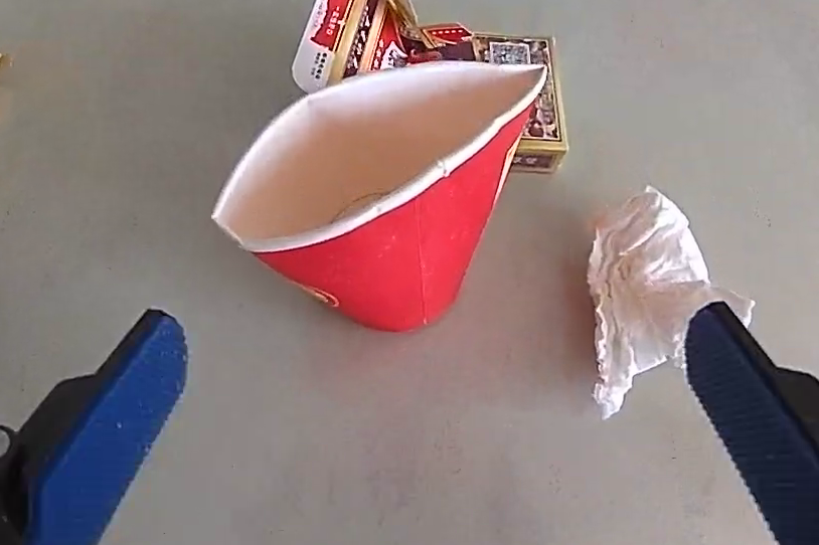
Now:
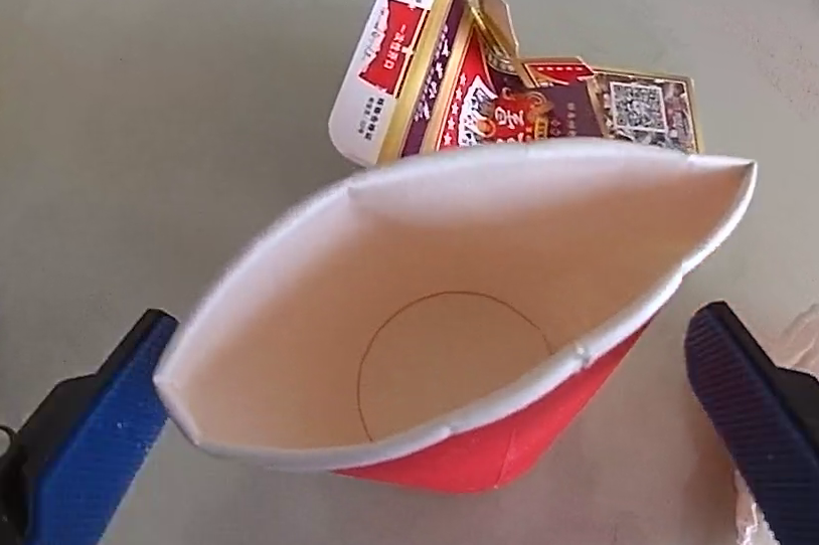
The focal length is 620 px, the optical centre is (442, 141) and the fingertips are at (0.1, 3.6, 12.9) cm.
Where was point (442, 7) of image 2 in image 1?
out of view
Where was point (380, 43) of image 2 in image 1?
[323, 18]
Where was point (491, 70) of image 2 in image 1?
[402, 38]
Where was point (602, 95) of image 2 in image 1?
[483, 51]
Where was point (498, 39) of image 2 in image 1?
[404, 15]
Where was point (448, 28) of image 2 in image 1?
[368, 7]
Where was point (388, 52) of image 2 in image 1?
[328, 24]
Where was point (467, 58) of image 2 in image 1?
[384, 29]
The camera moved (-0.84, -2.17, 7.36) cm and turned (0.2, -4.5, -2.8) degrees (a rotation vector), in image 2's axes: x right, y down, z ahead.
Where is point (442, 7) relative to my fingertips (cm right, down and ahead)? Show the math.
In image 1: out of view, so can't triangulate
Estimated depth: about 15.1 cm
Right of the camera = (x - centre x) * depth / focal length = (442 - 442) * 15.1 / 620 = 0.0 cm
Down from the camera = (y - centre y) * depth / focal length = (7 - 141) * 15.1 / 620 = -3.3 cm
From the fingertips = (right, down, depth) - fingertips = (0.0, -3.3, 15.1) - (0.1, 3.6, 12.9) = (-0.1, -6.9, 2.2) cm
Between the fingers? no
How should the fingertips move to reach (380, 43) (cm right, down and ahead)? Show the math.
In image 1: (323, 18)
Lens distortion: too large to triangulate
Estimated depth: about 14.2 cm
Right of the camera = (x - centre x) * depth / focal length = (380 - 442) * 14.2 / 620 = -1.4 cm
Down from the camera = (y - centre y) * depth / focal length = (43 - 141) * 14.2 / 620 = -2.2 cm
From the fingertips = (right, down, depth) - fingertips = (-1.4, -2.2, 14.2) - (0.1, 3.6, 12.9) = (-1.5, -5.8, 1.3) cm
Between the fingers? no
